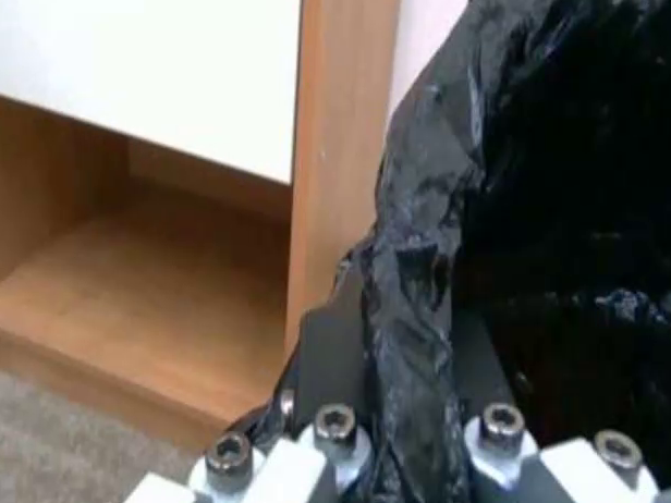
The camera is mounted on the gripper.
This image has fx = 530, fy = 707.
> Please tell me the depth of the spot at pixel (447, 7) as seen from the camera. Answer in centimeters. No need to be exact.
About 63 cm
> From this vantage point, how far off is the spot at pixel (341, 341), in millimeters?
About 118 mm
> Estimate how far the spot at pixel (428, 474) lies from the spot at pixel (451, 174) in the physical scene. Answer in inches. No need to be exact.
About 2 in
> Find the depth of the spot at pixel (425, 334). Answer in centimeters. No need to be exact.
About 10 cm
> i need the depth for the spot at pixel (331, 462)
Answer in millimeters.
About 96 mm
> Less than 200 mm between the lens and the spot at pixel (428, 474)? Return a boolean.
True
